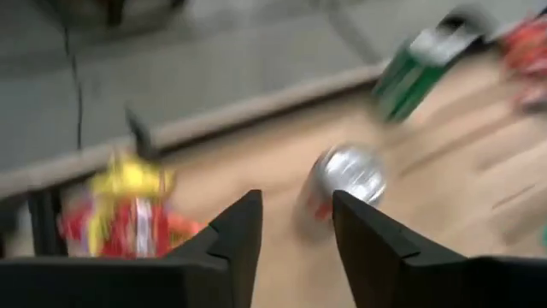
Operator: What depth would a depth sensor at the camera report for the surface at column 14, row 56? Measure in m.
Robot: approx. 0.424 m
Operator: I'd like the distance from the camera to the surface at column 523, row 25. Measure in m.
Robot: approx. 0.526 m
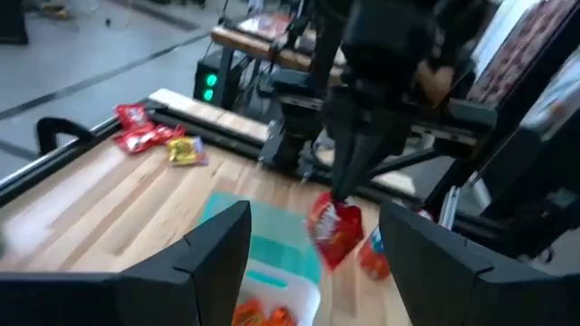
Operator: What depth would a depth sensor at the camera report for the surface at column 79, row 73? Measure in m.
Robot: approx. 2.504 m
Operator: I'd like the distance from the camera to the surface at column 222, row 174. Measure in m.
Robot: approx. 0.619 m
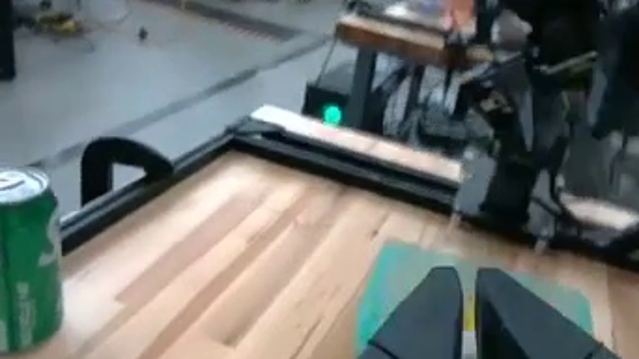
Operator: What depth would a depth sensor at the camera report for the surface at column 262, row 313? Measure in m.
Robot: approx. 0.535 m
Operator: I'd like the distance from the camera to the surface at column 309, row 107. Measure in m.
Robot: approx. 2.437 m
